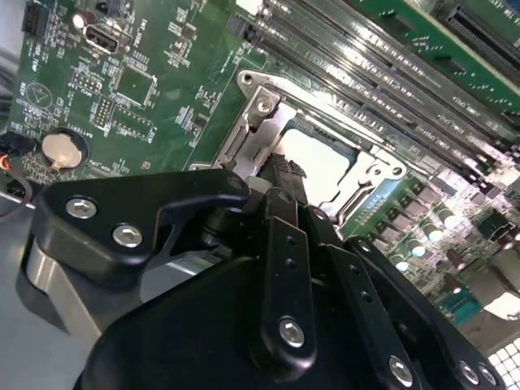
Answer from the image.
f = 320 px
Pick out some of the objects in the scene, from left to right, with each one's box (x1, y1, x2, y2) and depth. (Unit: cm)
- green circuit board: [10, 0, 263, 183]; 15.8 cm
- metal USB port: [84, 24, 119, 54]; 13.2 cm
- green circuit board: [349, 0, 520, 115]; 11.9 cm
- black memory slot: [446, 5, 520, 83]; 13.7 cm

